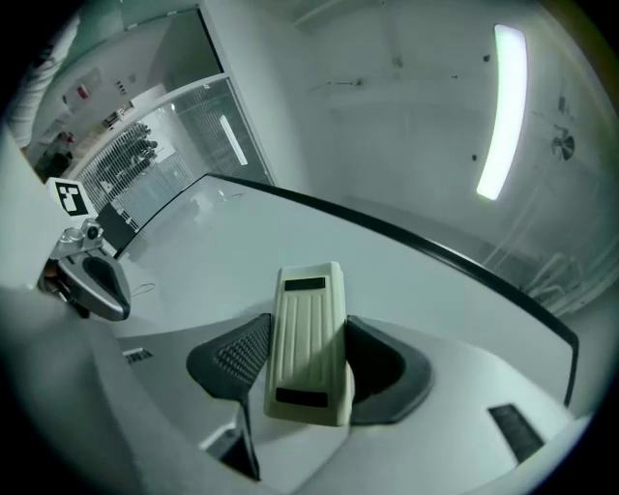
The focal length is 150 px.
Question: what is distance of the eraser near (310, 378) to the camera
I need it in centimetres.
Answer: 6.8cm

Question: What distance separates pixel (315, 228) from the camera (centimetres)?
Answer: 19.0cm

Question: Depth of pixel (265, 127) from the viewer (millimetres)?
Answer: 1243mm

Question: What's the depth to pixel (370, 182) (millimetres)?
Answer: 2161mm

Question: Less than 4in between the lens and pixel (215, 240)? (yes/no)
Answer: no

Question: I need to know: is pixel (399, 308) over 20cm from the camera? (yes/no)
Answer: no

